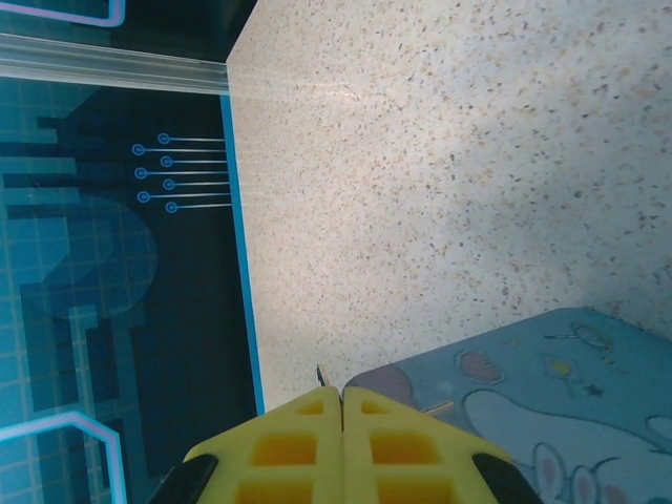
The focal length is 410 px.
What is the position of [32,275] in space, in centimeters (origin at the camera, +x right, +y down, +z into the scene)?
(-41.9, 2.7, 55.7)

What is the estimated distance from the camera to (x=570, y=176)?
0.604ft

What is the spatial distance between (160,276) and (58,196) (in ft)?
0.582

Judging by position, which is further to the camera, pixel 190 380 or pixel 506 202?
pixel 190 380

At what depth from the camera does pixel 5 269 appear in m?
0.544

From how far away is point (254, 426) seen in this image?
2.87 inches

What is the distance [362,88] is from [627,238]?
0.220m

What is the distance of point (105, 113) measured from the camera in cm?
61.1

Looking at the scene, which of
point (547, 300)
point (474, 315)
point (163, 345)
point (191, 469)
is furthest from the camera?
point (163, 345)

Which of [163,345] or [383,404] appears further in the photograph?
[163,345]

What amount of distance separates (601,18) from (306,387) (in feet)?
1.372

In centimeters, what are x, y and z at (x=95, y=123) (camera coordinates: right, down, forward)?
(-35.9, -19.7, 60.3)

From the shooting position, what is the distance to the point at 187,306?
65.4cm

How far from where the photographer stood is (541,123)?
0.194 meters

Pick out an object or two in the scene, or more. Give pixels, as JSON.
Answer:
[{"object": "key", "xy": [319, 376]}]

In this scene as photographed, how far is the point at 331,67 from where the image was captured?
357mm

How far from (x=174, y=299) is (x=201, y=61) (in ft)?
1.249

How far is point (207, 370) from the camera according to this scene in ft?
2.176
